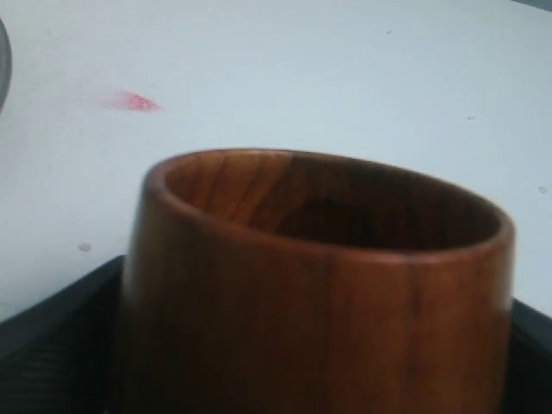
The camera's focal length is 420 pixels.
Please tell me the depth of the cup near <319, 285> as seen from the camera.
About 2.6 inches.
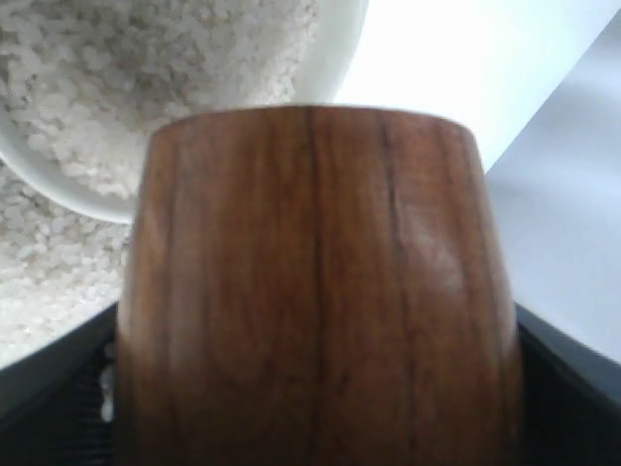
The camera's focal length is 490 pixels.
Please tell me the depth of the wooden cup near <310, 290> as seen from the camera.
About 2.8 inches.
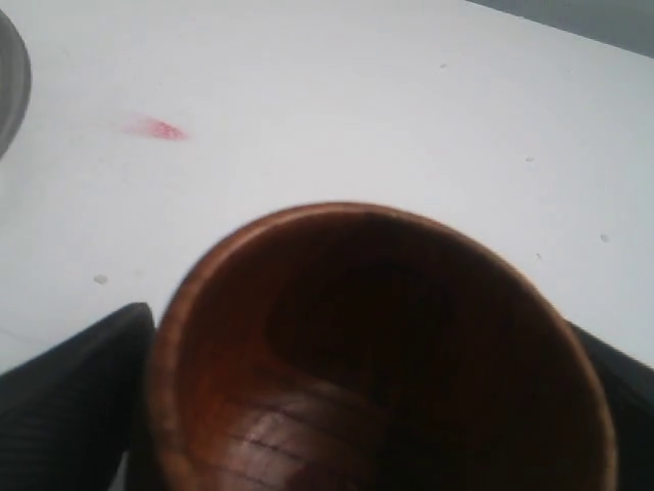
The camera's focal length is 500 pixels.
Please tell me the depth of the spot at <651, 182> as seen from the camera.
About 11.6 inches.
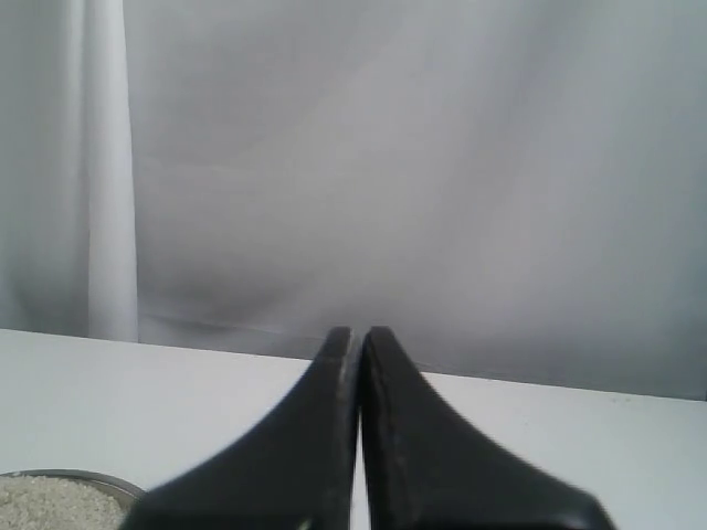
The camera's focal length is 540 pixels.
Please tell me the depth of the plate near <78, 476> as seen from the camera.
About 16.1 inches.
